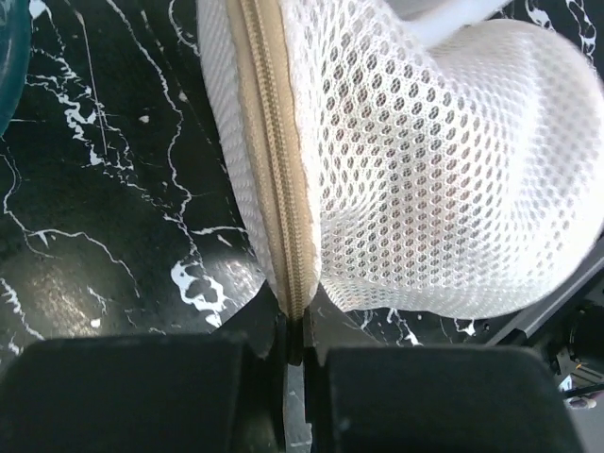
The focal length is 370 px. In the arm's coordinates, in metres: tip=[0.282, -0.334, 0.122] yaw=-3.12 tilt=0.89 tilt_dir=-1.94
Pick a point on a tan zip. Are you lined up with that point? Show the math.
Tan zip: pixel (257, 21)
Where the gripper would land if lowered vertically: (232, 248)
Error right in the picture ≈ -0.034 m (measured parallel to the ground, though from here the point appears right of the landing spot)
Error up in the picture ≈ 0.071 m
Picture right, in the arm's axes = (cos(yaw), sin(yaw)) = (cos(-3.12), sin(-3.12)) = (-1.000, -0.022)
Picture up, in the arm's axes = (-sin(yaw), cos(yaw)) = (0.022, -1.000)
Move = error right × picture right + error up × picture up = -0.034 × (-1.000, -0.022) + 0.071 × (0.022, -1.000) = (0.036, -0.070) m
Target = tip + move = (0.282, -0.334) + (0.036, -0.070) = (0.318, -0.404) m
Distance to move = √(0.036² + (-0.070)²) = 0.079 m
Lined up (within 0.02 m)? 0.079 ≥ 0.02, so no
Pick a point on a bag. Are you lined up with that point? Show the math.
Bag: pixel (413, 160)
Where the gripper would land if lowered vertically: (232, 248)
Error right in the picture ≈ 0.027 m
Error up in the picture ≈ 0.044 m
Picture right, in the arm's axes = (cos(yaw), sin(yaw)) = (cos(-3.12), sin(-3.12)) = (-1.000, -0.022)
Picture up, in the arm's axes = (-sin(yaw), cos(yaw)) = (0.022, -1.000)
Move = error right × picture right + error up × picture up = 0.027 × (-1.000, -0.022) + 0.044 × (0.022, -1.000) = (-0.026, -0.045) m
Target = tip + move = (0.282, -0.334) + (-0.026, -0.045) = (0.256, -0.379) m
Distance to move = √((-0.026)² + (-0.045)²) = 0.052 m
Lined up (within 0.02 m)? 0.052 ≥ 0.02, so no
